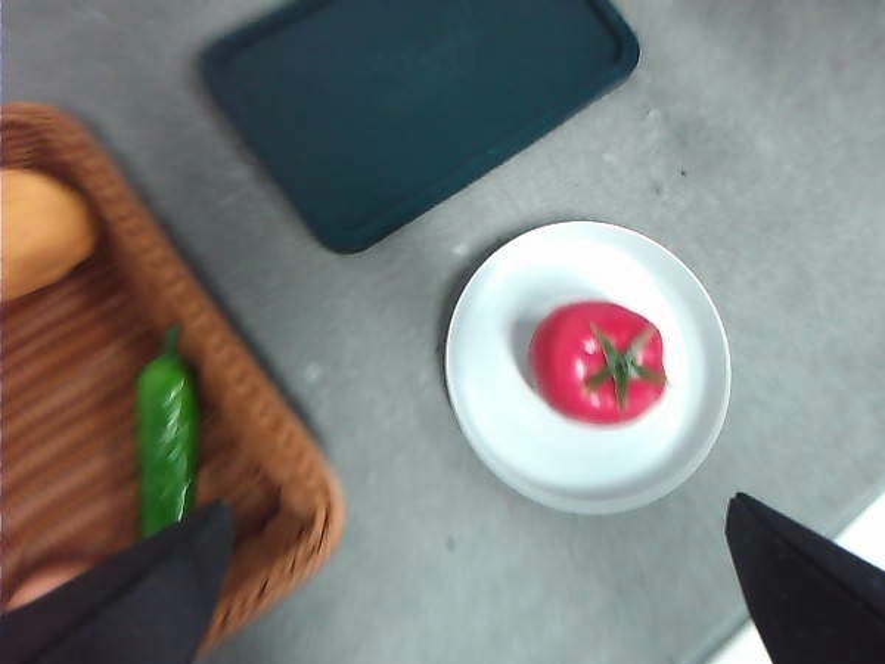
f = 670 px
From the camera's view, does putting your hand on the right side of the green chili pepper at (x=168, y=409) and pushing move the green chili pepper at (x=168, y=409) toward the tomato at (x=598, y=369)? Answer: no
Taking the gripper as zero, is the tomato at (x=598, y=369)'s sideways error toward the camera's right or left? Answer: right
